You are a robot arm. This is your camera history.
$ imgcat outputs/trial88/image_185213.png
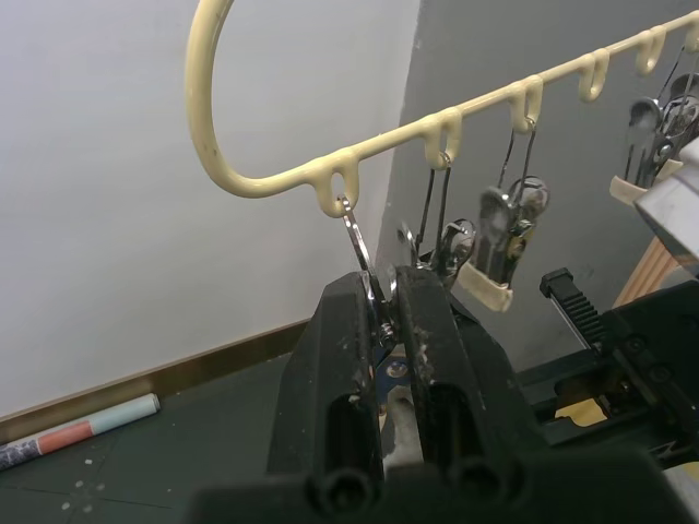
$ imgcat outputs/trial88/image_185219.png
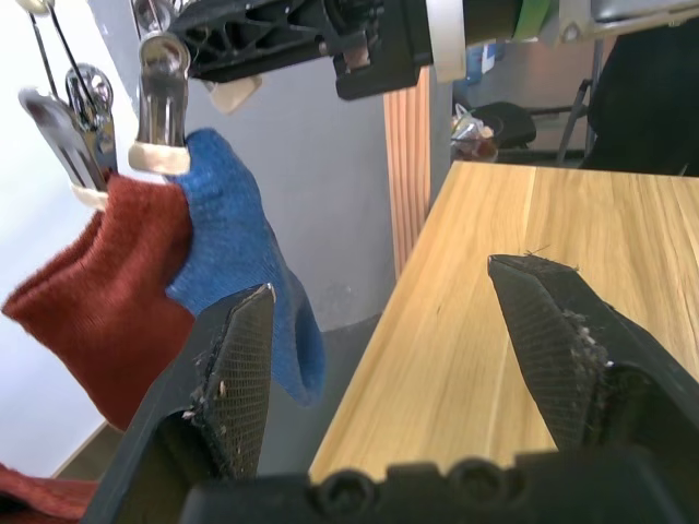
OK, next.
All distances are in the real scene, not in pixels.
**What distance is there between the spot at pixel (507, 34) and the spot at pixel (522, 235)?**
31.8 centimetres.

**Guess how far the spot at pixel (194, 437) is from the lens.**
6.4 centimetres.

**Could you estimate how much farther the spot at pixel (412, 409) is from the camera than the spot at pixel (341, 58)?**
16.6 centimetres.

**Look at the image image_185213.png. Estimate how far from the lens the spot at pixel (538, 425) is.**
6.2 centimetres.

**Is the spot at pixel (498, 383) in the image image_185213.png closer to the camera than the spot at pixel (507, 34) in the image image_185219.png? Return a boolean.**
True

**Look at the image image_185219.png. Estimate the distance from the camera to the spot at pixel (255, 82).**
14.2 centimetres.

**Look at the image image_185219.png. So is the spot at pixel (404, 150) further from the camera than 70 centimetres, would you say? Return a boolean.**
False

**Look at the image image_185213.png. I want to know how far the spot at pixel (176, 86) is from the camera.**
70.3 centimetres.

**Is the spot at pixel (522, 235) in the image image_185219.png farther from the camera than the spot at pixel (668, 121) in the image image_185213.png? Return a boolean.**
True

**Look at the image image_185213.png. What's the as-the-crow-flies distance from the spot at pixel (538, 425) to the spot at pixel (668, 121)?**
19.5 centimetres.

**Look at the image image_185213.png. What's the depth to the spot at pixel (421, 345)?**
7.2 centimetres.

